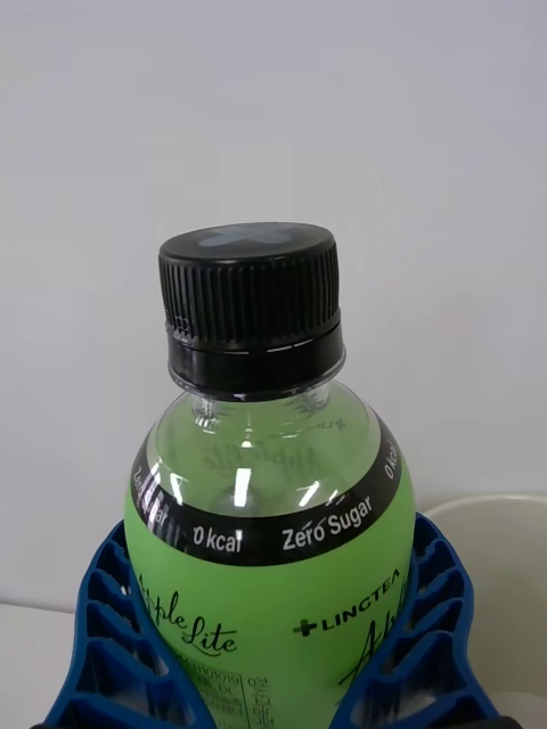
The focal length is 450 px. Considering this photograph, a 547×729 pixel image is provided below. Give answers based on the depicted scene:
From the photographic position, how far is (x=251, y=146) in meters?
0.314

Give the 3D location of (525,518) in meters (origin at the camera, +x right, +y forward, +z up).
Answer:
(0.208, 0.358, -0.122)

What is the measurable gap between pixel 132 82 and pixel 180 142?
52 millimetres

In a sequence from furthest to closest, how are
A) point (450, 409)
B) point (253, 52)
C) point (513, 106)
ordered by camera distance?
point (450, 409), point (253, 52), point (513, 106)

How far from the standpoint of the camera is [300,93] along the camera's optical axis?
0.958 ft

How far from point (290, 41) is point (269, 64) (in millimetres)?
18

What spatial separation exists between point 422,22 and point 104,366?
14.50 inches

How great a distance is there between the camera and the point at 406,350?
34.0cm

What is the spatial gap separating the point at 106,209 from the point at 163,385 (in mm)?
164

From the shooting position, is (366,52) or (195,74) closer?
(366,52)

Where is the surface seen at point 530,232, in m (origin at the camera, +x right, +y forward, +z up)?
(0.169, 0.286, 0.087)

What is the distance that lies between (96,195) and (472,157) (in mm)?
282

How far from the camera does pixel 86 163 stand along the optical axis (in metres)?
0.354

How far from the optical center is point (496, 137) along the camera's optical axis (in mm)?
270

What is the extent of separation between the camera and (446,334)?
32.6 centimetres

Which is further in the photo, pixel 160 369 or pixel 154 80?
pixel 160 369

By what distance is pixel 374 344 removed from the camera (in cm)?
34.6

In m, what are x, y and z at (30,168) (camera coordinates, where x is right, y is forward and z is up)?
(-0.199, 0.369, 0.167)

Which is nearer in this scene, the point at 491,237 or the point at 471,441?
the point at 491,237

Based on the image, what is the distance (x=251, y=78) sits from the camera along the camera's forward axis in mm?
296

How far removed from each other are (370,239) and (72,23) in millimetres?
260

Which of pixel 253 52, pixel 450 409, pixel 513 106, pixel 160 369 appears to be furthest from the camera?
pixel 160 369

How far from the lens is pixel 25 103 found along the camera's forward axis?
346 millimetres
